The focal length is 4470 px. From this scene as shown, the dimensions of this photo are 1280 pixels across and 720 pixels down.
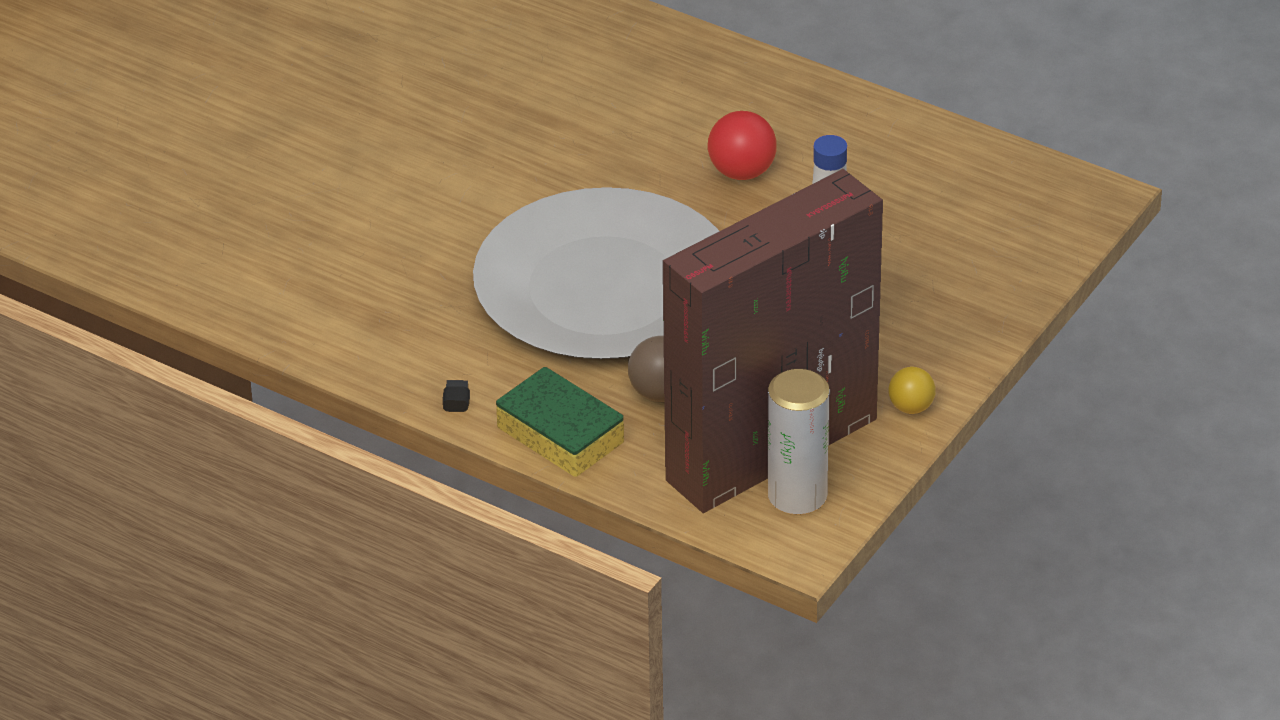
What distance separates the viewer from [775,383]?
3.898 meters

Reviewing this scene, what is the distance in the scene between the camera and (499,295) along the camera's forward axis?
4.172 metres

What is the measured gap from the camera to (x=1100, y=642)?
5.070m

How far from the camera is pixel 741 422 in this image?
3.931 meters

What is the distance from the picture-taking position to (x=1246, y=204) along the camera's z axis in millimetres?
5643

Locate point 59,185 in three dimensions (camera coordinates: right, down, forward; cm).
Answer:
(-56.2, -16.9, 432.4)

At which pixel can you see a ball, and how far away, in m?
[742,145], 4.270 m

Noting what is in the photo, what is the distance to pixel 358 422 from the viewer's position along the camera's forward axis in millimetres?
4097

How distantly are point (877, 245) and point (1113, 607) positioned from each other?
4.264 feet

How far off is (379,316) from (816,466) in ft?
1.598

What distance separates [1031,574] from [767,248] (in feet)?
4.603

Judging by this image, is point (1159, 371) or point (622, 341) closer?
point (622, 341)

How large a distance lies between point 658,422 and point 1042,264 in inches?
16.62

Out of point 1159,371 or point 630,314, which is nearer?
point 630,314

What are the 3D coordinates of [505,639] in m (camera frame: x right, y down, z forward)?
(-0.111, 0.230, 3.670)

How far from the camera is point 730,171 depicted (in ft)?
14.061

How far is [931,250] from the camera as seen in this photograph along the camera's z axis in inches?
166.70

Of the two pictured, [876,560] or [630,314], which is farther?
[876,560]
